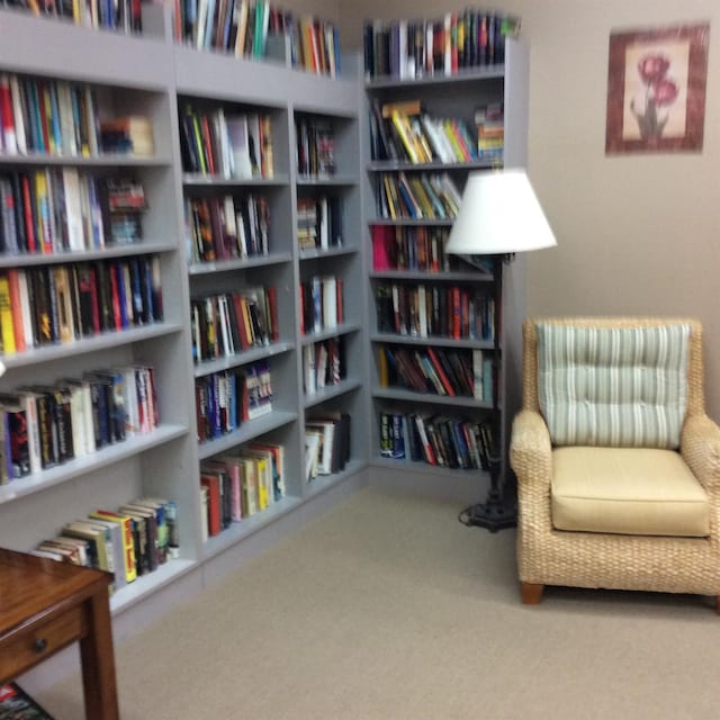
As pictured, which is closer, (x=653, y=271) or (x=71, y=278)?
(x=71, y=278)

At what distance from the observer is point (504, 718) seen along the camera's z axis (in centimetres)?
219

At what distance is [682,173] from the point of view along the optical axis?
333cm

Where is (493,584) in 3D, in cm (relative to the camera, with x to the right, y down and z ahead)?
(48, 81, 293)

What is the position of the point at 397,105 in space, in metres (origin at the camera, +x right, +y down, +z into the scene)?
(0.17, -1.14, 3.64)

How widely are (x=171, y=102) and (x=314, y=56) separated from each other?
947mm

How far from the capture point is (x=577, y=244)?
3.56 meters

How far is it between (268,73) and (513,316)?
1.48 meters

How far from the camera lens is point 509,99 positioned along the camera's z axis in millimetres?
3311

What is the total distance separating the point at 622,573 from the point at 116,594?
5.39ft

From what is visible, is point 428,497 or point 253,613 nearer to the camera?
point 253,613

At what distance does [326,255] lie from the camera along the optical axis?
3.59 m

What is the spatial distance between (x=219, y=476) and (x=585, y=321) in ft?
5.10

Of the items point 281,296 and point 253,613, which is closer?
point 253,613

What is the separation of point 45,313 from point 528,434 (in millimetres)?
1636

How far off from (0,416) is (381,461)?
2.02 m

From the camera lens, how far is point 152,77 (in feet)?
8.32

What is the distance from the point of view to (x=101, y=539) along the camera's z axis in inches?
102

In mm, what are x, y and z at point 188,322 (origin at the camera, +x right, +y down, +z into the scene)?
(-581, -128, 2756)

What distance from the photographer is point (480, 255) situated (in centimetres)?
349

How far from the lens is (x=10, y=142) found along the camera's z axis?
2223 mm

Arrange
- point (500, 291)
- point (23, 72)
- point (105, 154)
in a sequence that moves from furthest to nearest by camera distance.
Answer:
point (500, 291) > point (105, 154) > point (23, 72)

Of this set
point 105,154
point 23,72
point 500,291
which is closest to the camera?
point 23,72
